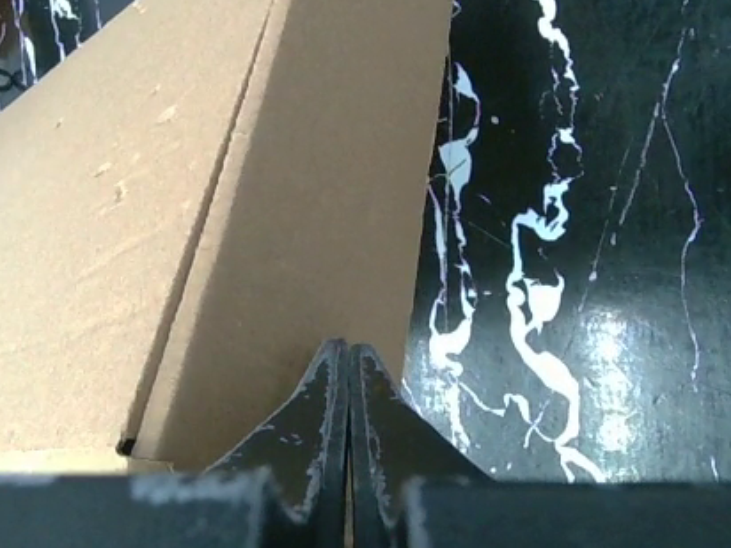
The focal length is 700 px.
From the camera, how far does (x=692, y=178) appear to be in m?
0.214

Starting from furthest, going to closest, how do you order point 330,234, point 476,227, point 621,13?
1. point 476,227
2. point 621,13
3. point 330,234

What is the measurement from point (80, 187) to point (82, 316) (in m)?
0.055

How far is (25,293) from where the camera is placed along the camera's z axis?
0.620 feet

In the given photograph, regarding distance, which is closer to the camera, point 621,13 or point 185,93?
point 185,93

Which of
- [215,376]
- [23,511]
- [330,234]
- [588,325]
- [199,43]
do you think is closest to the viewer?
[23,511]

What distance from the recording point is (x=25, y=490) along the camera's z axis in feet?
0.111

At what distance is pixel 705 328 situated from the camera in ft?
0.725

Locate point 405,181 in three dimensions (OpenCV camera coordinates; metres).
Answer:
(0.010, -0.024, 0.178)

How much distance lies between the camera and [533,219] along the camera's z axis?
0.826ft

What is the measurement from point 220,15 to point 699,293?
0.166m

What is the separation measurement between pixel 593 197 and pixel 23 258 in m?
0.183

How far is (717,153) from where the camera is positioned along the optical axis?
0.208 meters

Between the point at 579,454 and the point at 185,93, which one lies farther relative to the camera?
the point at 579,454

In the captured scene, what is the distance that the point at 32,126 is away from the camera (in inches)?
10.78

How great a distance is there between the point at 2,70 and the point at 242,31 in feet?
1.330

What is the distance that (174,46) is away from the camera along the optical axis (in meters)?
0.190

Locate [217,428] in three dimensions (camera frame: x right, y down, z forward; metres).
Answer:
(-0.028, 0.029, 0.129)

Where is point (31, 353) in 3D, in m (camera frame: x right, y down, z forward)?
(-0.081, 0.019, 0.167)

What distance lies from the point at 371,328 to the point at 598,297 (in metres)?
0.113

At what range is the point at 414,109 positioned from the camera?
18.3 cm

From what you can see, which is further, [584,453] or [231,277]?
[584,453]

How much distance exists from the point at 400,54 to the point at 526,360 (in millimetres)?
134
